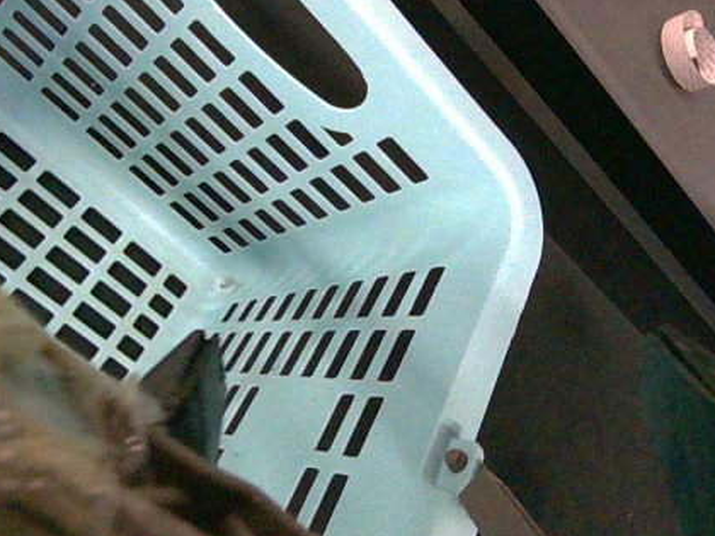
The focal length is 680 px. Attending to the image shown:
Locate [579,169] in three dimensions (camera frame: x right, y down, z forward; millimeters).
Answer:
(179, -80, 542)

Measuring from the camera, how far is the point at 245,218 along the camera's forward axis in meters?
0.350

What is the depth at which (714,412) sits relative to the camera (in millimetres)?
85

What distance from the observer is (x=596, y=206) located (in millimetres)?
562

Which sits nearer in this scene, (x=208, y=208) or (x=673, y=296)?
(x=208, y=208)

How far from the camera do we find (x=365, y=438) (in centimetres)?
24.0

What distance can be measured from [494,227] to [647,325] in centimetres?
46.2

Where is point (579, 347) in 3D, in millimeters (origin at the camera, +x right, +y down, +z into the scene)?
(197, 71, 608)

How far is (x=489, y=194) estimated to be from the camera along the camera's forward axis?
274mm

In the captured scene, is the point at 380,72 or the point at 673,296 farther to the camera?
the point at 673,296

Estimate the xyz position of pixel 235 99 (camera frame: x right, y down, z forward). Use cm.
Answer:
(-6.5, -9.1, 36.0)

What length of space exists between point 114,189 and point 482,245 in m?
0.204

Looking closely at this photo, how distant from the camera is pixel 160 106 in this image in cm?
30.7

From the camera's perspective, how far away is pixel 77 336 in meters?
0.341

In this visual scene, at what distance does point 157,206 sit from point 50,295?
2.80 inches

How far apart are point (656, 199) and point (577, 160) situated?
0.185 m

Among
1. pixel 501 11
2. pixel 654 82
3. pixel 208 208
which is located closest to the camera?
pixel 208 208

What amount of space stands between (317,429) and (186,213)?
15.9 cm

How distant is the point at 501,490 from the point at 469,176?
128 millimetres

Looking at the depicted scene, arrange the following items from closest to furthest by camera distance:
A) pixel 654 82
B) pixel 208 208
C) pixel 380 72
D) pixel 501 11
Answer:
pixel 380 72 < pixel 208 208 < pixel 501 11 < pixel 654 82

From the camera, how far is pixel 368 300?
0.973 feet

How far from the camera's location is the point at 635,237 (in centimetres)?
57.7

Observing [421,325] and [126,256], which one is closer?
[421,325]
